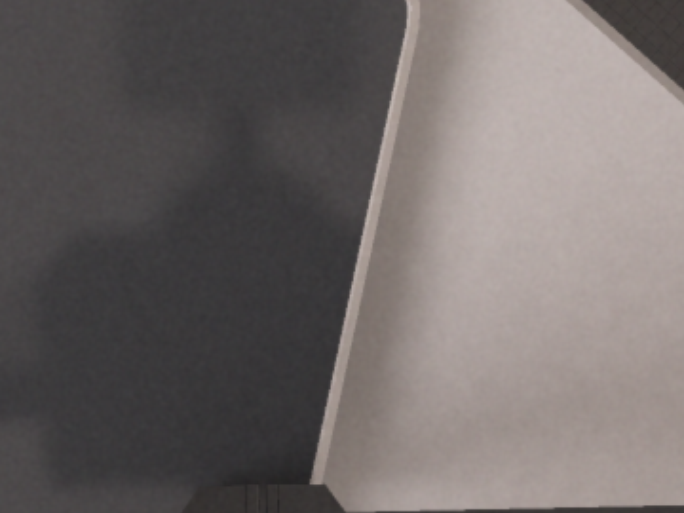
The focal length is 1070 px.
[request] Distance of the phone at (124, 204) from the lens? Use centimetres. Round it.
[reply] ~15 centimeters
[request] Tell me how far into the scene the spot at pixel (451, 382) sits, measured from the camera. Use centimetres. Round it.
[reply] ~17 centimeters
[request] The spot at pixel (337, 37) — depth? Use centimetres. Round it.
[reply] ~15 centimeters
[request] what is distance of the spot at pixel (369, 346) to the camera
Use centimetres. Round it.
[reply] ~17 centimeters
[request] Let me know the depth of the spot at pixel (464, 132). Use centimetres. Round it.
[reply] ~16 centimeters
